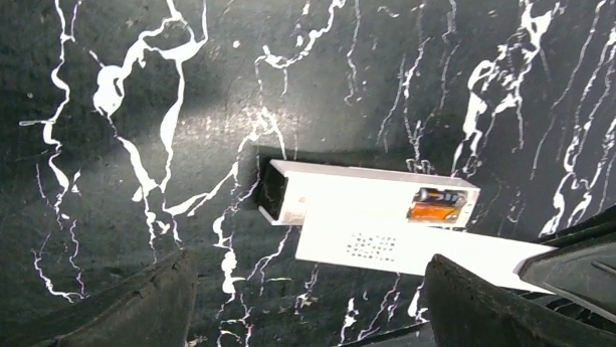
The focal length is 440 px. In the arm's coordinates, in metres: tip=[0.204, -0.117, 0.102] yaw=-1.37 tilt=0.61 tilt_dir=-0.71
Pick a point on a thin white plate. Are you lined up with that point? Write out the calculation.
Thin white plate: at (401, 249)
Going straight down, the gripper lands at: (222, 165)
Error right in the picture ≈ 0.069 m
Error up in the picture ≈ -0.037 m
Picture right, in the arm's axes = (cos(yaw), sin(yaw)) = (cos(-1.37), sin(-1.37)) = (0.199, -0.980)
Picture up, in the arm's axes = (-sin(yaw), cos(yaw)) = (0.980, 0.199)
Move = error right * picture right + error up * picture up = 0.069 * (0.199, -0.980) + (-0.037) * (0.980, 0.199) = (-0.023, -0.075) m
Goal = tip + move = (0.204, -0.117) + (-0.023, -0.075) = (0.181, -0.192) m
Length of the move = sqrt((-0.023)^2 + (-0.075)^2) = 0.078 m
Lined up (within 0.02 m)? 0.078 >= 0.02, so no
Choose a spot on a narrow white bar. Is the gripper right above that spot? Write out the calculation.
Narrow white bar: at (341, 189)
Going straight down, the gripper lands at: (222, 165)
Error right in the picture ≈ 0.055 m
Error up in the picture ≈ -0.016 m
Picture right, in the arm's axes = (cos(yaw), sin(yaw)) = (cos(-1.37), sin(-1.37)) = (0.199, -0.980)
Picture up, in the arm's axes = (-sin(yaw), cos(yaw)) = (0.980, 0.199)
Move = error right * picture right + error up * picture up = 0.055 * (0.199, -0.980) + (-0.016) * (0.980, 0.199) = (-0.005, -0.057) m
Goal = tip + move = (0.204, -0.117) + (-0.005, -0.057) = (0.199, -0.174) m
Length of the move = sqrt((-0.005)^2 + (-0.057)^2) = 0.057 m
Lined up (within 0.02 m)? 0.057 >= 0.02, so no
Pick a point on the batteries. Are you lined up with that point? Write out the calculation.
Batteries: at (438, 204)
Going straight down, the gripper lands at: (222, 165)
Error right in the picture ≈ 0.129 m
Error up in the picture ≈ -0.045 m
Picture right, in the arm's axes = (cos(yaw), sin(yaw)) = (cos(-1.37), sin(-1.37)) = (0.199, -0.980)
Picture up, in the arm's axes = (-sin(yaw), cos(yaw)) = (0.980, 0.199)
Move = error right * picture right + error up * picture up = 0.129 * (0.199, -0.980) + (-0.045) * (0.980, 0.199) = (-0.018, -0.135) m
Goal = tip + move = (0.204, -0.117) + (-0.018, -0.135) = (0.186, -0.252) m
Length of the move = sqrt((-0.018)^2 + (-0.135)^2) = 0.136 m
Lined up (within 0.02 m)? 0.136 >= 0.02, so no
